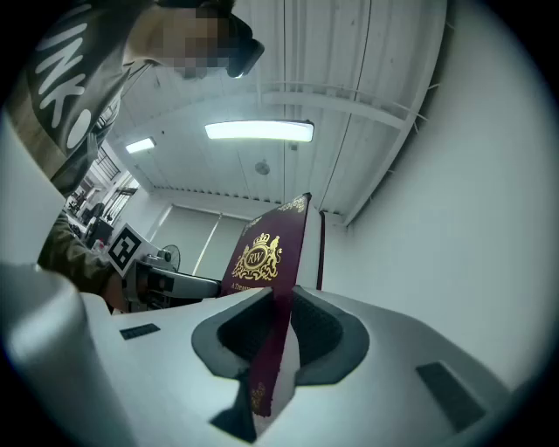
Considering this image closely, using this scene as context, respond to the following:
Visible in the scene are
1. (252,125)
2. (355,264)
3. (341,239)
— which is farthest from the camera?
(341,239)

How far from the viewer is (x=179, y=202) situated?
114.64 inches

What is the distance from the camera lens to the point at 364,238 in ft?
5.96

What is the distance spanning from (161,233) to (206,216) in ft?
4.45

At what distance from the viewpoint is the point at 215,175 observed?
7.543ft

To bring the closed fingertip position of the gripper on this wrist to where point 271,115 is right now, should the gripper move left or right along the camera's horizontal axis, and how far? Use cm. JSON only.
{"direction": "left", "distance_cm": 9.6}

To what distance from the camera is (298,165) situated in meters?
1.79

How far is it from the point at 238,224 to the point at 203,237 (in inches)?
32.15

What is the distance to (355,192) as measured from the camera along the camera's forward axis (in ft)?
6.29

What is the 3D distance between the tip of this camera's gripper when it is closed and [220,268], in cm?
254.5

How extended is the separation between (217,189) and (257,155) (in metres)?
1.41

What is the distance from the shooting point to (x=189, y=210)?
2997 millimetres

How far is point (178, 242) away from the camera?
254.9 cm

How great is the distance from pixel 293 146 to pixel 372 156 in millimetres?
1024

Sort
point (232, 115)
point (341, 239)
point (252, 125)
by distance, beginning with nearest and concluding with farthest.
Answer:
point (252, 125)
point (232, 115)
point (341, 239)

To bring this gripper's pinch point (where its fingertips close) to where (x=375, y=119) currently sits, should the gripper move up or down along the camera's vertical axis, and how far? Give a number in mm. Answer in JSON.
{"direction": "up", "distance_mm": 1030}

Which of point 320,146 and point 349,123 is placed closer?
point 349,123

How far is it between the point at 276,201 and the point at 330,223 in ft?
3.76

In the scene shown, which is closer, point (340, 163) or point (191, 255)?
point (340, 163)

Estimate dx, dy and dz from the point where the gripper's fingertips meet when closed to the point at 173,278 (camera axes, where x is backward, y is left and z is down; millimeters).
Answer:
(-74, 176, 41)

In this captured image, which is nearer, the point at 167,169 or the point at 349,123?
the point at 349,123

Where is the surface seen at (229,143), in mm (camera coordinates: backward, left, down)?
(-1680, 740, -1164)

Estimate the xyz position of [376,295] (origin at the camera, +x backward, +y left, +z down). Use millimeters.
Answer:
(-1215, -1107, 834)

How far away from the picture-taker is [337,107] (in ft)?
3.01

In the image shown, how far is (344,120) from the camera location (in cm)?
112.2

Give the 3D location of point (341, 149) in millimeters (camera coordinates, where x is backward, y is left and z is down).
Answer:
(-1421, -763, -913)

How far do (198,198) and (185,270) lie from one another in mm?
1674
